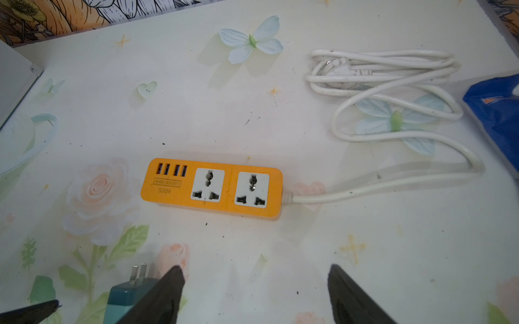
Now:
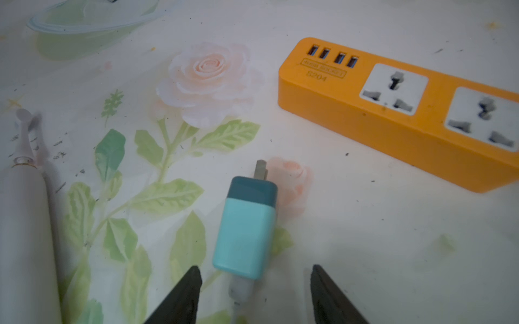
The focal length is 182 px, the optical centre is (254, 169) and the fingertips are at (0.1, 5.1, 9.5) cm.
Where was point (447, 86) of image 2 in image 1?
[234, 173]
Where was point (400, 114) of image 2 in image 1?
[213, 203]
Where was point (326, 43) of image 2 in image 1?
[166, 159]
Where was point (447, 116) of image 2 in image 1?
[235, 195]
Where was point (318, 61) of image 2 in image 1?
[164, 178]
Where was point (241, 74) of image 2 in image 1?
[125, 185]
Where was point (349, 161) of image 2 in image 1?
[208, 228]
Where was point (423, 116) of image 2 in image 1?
[224, 200]
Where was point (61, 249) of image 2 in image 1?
out of view
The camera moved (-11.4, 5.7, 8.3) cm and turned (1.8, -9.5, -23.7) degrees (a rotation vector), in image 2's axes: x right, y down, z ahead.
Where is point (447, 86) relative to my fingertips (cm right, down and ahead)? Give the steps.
Match in image 1: (234, 173)
Lens distortion: small
With the camera's turn undone = (234, 173) rotated by (-1.8, 9.5, 23.7) degrees = (262, 176)
Disparity in x = 262 − 447 = -185 px
Pixels from centre = 262 − 254 = 8 px
Depth = (focal length × move right − pixels from centre × move ahead) ÷ disparity = (182 × (-11.4) − 8 × 8.3) ÷ (-185) = (-2074.8 − 66.4) ÷ (-185) = -2141.2 ÷ (-185) = 11.6 cm
Right of the camera ≈ 12.3 cm
Down from the camera ≈ -4.9 cm
From the fingertips = (right, down, depth) − fingertips = (12.3, -4.9, 11.6) − (0.1, 5.1, 9.5) = (12.2, -10.0, 2.1) cm
Would closing now pinch that exact spot? no
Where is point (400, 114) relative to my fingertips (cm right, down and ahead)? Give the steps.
Match in image 1: (213, 203)
Lens distortion: small
With the camera's turn undone = (213, 203) rotated by (-1.8, 9.5, 23.7) degrees = (232, 195)
Disparity in x = 232 − 400 = -168 px
Pixels from centre = 232 − 254 = -22 px
Depth = (focal length × move right − pixels from centre × move ahead) ÷ disparity = (182 × (-11.4) − (-22) × 8.3) ÷ (-168) = (-2074.8 − (-182.6)) ÷ (-168) = -1892.2 ÷ (-168) = 11.3 cm
Right of the camera ≈ 9.1 cm
Down from the camera ≈ -3.1 cm
From the fingertips = (right, down, depth) − fingertips = (9.1, -3.1, 11.3) − (0.1, 5.1, 9.5) = (9.0, -8.2, 1.8) cm
Would closing now pinch that exact spot? no
